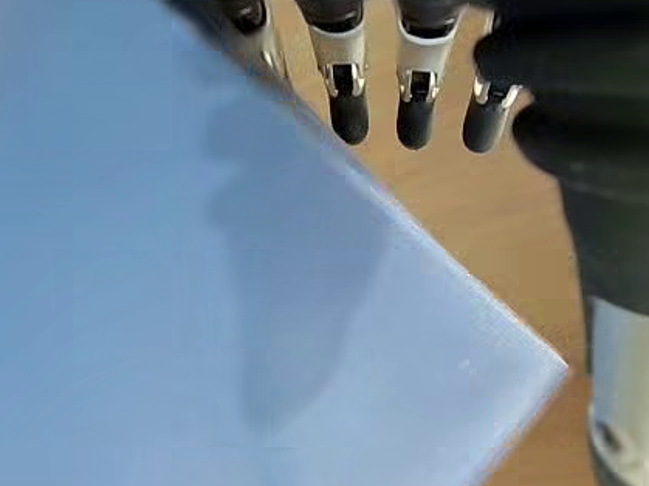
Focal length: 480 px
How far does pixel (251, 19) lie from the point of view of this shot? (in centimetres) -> 12.2 cm.
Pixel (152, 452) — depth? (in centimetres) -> 12.3 cm.
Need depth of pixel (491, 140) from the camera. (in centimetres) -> 16.7 cm.
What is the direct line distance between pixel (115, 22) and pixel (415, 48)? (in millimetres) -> 73 mm.
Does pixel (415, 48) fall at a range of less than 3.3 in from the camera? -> Nope.
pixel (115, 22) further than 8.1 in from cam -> Nope.
